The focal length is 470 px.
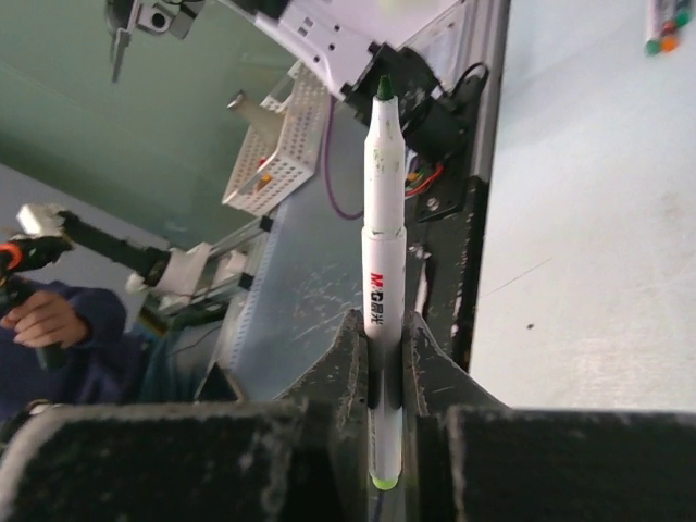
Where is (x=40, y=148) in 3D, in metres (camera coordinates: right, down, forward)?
(-1.122, -0.414, 1.813)

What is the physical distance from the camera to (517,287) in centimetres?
39.0

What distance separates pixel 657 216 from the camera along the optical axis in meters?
0.315

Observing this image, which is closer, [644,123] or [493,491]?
[493,491]

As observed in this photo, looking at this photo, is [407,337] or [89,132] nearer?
[407,337]

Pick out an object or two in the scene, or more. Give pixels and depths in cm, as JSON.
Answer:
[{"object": "white pen", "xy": [384, 218], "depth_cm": 10.4}]

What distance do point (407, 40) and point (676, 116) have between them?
21.94 inches

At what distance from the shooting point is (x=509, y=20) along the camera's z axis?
58.1 centimetres

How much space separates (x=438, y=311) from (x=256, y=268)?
1.671 ft

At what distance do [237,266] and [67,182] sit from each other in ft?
4.569

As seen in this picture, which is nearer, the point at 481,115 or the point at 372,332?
the point at 372,332

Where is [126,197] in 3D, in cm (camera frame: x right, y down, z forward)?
(-90.4, -26.2, 200.9)

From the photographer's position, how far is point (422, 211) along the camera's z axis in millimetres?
533

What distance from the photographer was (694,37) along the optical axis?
35.1cm

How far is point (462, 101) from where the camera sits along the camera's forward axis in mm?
556

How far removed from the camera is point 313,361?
59.3 cm

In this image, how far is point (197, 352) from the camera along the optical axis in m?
0.960

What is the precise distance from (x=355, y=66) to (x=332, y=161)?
0.375m
